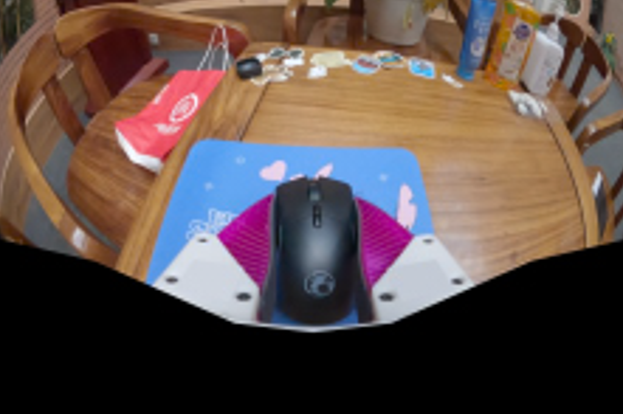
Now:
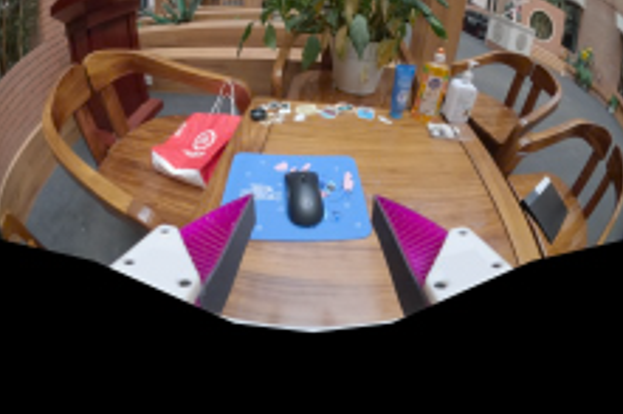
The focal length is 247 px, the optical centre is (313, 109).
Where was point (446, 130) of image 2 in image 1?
[533, 105]
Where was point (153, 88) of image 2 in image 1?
[160, 47]
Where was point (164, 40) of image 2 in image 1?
out of view
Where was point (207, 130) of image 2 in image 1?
[189, 94]
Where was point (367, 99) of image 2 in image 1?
[414, 52]
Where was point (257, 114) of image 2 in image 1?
[248, 67]
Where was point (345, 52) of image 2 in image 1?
out of view
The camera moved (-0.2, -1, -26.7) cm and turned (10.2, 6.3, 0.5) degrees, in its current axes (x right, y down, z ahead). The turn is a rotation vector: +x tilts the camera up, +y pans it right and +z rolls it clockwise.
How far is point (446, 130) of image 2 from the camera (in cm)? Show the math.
Same point in image 1: (533, 105)
Lens distortion: too large to triangulate
Estimated depth ~ 62.2 cm
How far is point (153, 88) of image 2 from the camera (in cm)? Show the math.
Same point in image 1: (160, 47)
Lens distortion: too large to triangulate
Estimated depth ~ 201.7 cm
